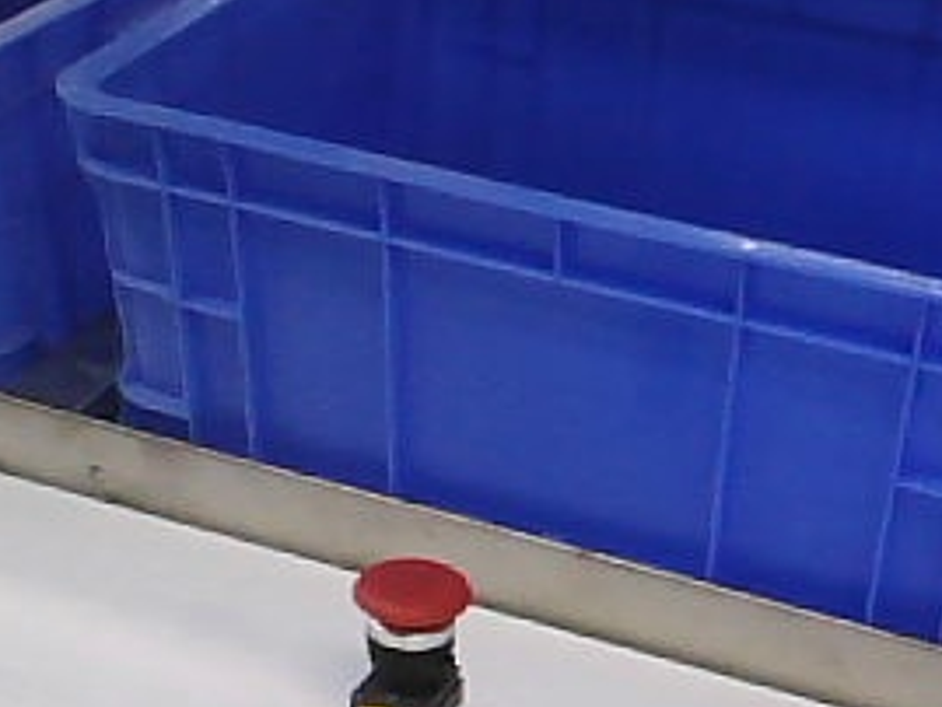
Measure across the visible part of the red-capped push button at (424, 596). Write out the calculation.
True size ~ 3.8 cm
Edges: (355, 596), (474, 596)
Size in pixels = 474 - 355 = 119 px
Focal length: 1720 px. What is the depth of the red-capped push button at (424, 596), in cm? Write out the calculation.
Depth = focal length * true size / size in pixels = 1720 * 3.8 / 119 = 54.9 cm
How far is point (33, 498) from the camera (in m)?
0.740
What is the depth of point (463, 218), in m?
0.620
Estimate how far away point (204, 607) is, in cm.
67.9
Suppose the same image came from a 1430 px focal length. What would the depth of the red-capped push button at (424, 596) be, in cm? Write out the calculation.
Depth = focal length * true size / size in pixels = 1430 * 3.8 / 119 = 45.7 cm
